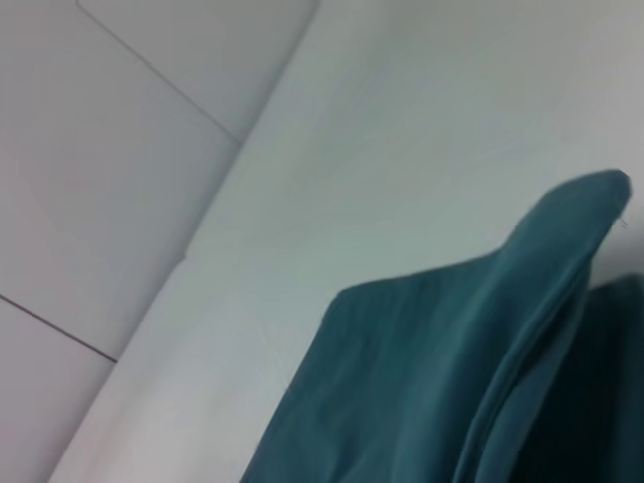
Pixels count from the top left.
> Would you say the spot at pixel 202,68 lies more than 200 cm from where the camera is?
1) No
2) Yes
1
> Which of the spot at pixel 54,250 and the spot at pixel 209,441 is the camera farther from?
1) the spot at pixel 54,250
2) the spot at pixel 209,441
1
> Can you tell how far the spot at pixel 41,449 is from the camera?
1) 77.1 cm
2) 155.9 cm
1
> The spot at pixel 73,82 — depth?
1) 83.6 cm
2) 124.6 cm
1
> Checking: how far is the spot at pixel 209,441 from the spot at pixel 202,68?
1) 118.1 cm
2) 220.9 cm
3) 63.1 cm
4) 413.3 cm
3
